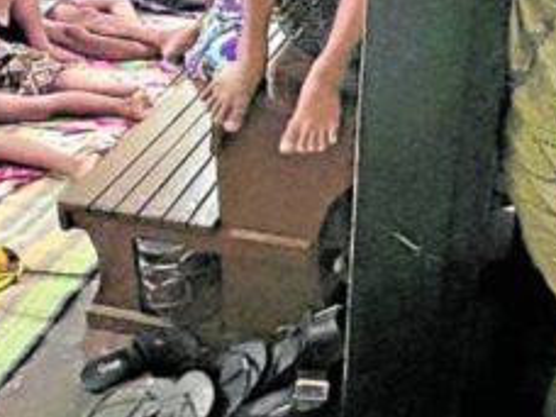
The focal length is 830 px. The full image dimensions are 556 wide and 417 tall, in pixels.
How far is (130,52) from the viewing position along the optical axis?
3505 mm

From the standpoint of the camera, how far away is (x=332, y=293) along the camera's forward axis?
194 centimetres

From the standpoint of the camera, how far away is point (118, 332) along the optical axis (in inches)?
83.1

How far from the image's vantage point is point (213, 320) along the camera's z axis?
2069mm

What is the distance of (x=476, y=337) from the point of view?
1564mm

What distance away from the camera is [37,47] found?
3257 millimetres

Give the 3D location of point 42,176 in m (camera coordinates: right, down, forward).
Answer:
(-0.77, -0.11, 2.71)

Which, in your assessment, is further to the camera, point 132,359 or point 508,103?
point 132,359

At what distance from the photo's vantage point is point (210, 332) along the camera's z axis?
81.7 inches

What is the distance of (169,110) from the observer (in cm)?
246

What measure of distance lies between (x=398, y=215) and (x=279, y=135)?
1.55 ft

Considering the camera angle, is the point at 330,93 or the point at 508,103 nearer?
the point at 508,103

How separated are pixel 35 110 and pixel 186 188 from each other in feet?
3.79

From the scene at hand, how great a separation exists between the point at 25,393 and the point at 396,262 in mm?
999

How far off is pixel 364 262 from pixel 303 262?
0.48 metres

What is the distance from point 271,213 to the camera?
186 cm

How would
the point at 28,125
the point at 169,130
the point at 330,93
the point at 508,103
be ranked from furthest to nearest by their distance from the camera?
the point at 28,125
the point at 169,130
the point at 330,93
the point at 508,103

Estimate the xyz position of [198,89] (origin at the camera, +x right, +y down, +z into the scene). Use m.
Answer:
(-0.25, -0.38, 2.57)

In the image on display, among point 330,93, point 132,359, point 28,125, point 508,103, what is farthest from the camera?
point 28,125

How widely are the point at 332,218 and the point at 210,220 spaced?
276mm

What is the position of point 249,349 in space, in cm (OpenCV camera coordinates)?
(-6, 31, 193)

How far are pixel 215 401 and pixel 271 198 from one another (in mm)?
442

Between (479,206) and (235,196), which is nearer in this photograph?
(479,206)
